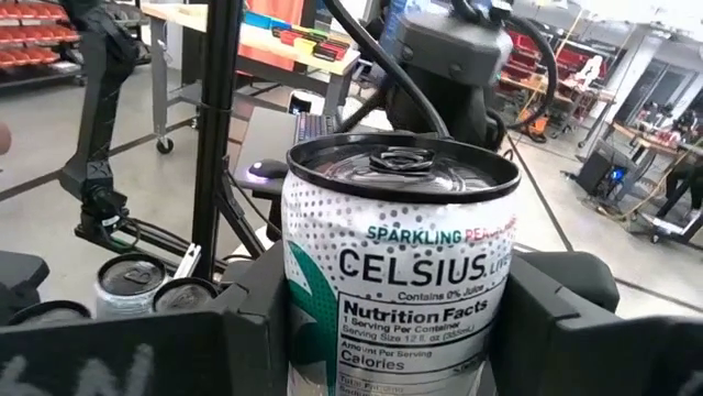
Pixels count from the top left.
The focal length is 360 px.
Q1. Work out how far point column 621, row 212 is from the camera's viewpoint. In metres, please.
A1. 4.497 metres

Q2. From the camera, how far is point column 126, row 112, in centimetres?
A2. 297.8 centimetres

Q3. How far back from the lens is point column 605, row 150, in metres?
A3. 5.013 metres

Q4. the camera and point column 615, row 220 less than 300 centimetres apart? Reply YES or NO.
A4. NO

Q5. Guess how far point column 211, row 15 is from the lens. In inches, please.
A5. 16.9 inches

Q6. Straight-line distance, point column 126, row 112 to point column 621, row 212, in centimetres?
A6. 559.4 centimetres

